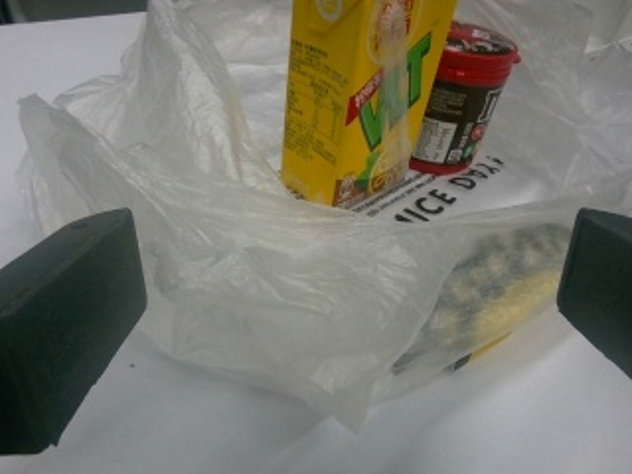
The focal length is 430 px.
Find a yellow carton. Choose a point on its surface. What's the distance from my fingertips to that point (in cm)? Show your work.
Where the fingertips would meet: pixel (362, 244), depth ≈ 11.2 cm
Yellow carton: pixel (366, 50), depth ≈ 17.1 cm
Ahead = object depth − fingertip depth = 17.1 − 11.2 = 5.9 cm
Right of the fingertips ≈ 0.7 cm
Down from the fingertips ≈ -7.7 cm
Distance = √(ahead² + right² + down²) = √(5.9² + 0.7² + (-7.7)²) = 9.7 cm
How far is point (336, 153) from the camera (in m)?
0.199
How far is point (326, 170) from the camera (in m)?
0.209
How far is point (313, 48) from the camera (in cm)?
18.3
